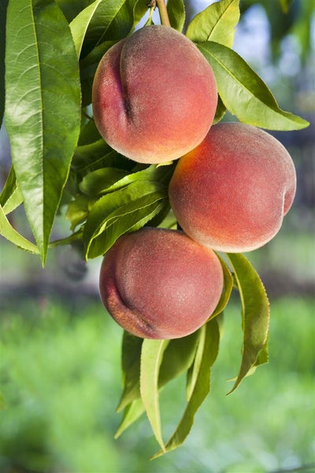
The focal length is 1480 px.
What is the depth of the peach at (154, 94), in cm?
76.7
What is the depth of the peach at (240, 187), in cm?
80.0
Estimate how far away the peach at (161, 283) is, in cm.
81.6
